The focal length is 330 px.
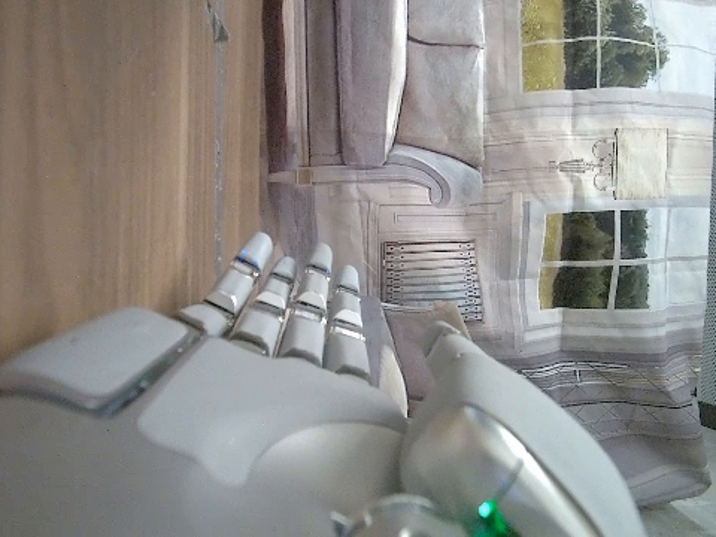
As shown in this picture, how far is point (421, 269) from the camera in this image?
22.69 inches

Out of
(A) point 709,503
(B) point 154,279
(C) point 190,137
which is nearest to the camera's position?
(B) point 154,279

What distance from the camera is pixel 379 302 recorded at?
0.580 m

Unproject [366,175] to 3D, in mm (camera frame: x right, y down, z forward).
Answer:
(12, -140, 549)

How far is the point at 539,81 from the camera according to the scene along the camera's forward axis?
59.3 centimetres

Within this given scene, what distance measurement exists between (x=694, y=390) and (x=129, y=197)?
976mm

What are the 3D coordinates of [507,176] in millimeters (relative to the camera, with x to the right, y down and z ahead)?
(262, -148, 601)

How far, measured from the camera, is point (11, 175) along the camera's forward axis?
7.5 cm

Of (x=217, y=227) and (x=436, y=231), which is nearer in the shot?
(x=217, y=227)

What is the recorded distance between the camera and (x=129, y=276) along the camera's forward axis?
129 mm

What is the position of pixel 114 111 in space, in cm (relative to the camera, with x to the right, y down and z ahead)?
(-8.9, -5.3, 11.8)

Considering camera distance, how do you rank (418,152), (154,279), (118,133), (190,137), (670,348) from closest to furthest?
(118,133), (154,279), (190,137), (418,152), (670,348)

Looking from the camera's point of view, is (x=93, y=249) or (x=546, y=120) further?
(x=546, y=120)

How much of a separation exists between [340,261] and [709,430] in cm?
150.0

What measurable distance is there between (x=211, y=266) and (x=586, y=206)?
2.077ft

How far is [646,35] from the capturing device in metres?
0.619

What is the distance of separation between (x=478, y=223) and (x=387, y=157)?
7.83 inches

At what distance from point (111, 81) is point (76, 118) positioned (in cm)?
2.7

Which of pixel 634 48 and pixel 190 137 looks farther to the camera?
pixel 634 48

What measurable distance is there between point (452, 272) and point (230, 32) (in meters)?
0.452

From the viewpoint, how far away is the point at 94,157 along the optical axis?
4.20 inches

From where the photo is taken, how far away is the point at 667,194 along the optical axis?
0.631 m

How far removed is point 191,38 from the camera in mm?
203
